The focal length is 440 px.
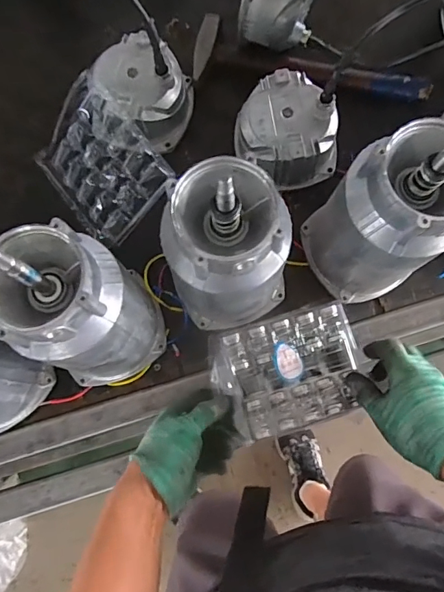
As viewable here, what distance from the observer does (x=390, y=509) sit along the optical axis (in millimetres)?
504

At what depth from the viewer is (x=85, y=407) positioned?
53.5cm

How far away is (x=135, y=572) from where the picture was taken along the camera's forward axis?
375mm

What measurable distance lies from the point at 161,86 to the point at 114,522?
48.5 centimetres

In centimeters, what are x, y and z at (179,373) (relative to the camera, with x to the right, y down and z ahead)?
(-5.2, 9.6, 54.8)

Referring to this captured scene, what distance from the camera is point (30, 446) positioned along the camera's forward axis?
54.9 centimetres

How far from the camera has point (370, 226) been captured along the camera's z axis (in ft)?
1.306

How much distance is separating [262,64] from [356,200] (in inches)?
12.95

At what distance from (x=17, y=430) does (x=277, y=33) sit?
593 mm

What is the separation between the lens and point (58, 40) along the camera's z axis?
2.300 ft

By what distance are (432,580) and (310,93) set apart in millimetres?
518

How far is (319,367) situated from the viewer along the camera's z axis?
522 mm

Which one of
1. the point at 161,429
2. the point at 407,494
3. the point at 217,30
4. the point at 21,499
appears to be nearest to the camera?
the point at 161,429

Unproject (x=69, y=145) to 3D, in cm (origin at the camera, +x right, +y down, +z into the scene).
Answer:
(-19.3, -19.0, 57.2)

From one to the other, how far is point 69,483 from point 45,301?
0.870ft

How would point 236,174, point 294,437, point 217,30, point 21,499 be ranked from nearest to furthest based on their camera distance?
1. point 236,174
2. point 21,499
3. point 217,30
4. point 294,437

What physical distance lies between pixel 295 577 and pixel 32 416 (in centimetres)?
35.5

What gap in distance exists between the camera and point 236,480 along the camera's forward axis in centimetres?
125.1

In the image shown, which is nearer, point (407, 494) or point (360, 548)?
point (360, 548)

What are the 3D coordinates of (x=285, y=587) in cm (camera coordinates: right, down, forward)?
(5.2, 24.0, 35.8)

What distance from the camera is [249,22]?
0.569 metres

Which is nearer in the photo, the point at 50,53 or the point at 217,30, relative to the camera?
the point at 217,30

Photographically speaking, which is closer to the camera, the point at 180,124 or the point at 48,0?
the point at 180,124
